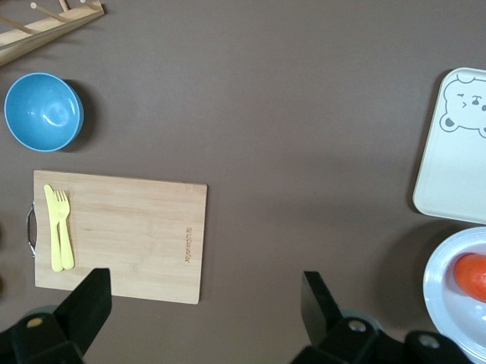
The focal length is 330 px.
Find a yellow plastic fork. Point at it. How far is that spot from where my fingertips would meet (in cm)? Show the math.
Where the fingertips would meet: at (206, 289), depth ≈ 16.4 cm
Yellow plastic fork: at (63, 205), depth ≈ 61.2 cm
Ahead = object depth - fingertip depth = 61.2 - 16.4 = 44.8 cm
Right of the fingertips ≈ -30.0 cm
Down from the fingertips ≈ 1.1 cm
Straight-line distance = √(ahead² + right² + down²) = √(44.8² + (-30.0)² + 1.1²) = 53.9 cm
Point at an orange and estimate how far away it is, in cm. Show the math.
Position in the image: (473, 271)
Edges: (473, 253), (473, 297)
Size in the image = 297 - 253 = 44 px
Physical size ≈ 7.8 cm
Depth = focal length · physical size / size in the image = 330 · 7.8 / 44 = 58.5 cm
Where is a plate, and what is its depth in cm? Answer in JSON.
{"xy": [463, 318], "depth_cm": 61.9}
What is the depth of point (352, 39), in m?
0.566
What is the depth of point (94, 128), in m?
0.606
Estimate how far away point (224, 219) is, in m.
0.619
